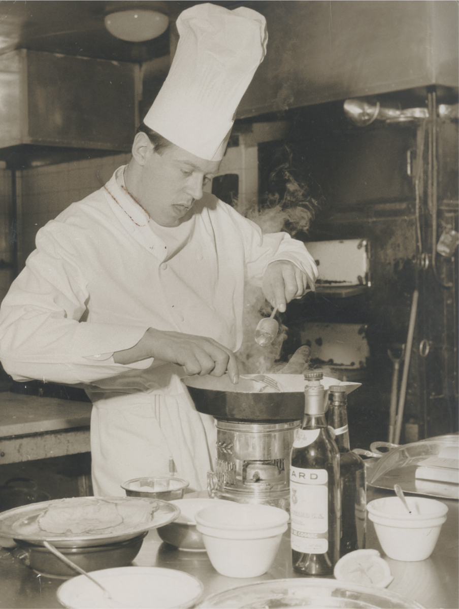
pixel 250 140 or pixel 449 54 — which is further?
pixel 250 140

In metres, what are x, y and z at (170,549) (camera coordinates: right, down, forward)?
(-0.10, 0.42, 1.14)

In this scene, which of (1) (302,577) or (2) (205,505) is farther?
(2) (205,505)

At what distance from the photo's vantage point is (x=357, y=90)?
3.34m

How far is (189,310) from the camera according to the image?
2111 millimetres

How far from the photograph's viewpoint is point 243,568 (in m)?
1.00

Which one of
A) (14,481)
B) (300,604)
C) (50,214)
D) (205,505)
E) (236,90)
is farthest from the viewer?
(50,214)

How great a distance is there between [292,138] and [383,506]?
2667 mm

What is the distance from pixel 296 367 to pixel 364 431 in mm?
584

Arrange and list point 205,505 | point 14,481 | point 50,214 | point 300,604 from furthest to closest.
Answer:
point 50,214 > point 14,481 > point 205,505 > point 300,604

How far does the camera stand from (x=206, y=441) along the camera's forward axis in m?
2.04

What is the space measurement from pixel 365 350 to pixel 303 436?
95.1 inches

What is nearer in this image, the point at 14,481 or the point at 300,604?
the point at 300,604

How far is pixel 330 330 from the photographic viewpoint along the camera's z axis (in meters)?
3.50

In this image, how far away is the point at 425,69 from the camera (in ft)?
10.3

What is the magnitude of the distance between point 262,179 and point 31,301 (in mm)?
2209

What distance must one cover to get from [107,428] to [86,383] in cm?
18

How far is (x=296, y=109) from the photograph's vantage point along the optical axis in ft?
11.6

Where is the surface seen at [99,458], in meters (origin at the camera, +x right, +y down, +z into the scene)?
(-0.40, 0.47, 2.03)

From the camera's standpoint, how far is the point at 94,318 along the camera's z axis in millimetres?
1996

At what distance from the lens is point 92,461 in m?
2.05

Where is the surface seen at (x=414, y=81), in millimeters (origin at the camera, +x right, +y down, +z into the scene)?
(877, -1060, 3160)

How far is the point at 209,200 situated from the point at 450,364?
164 cm
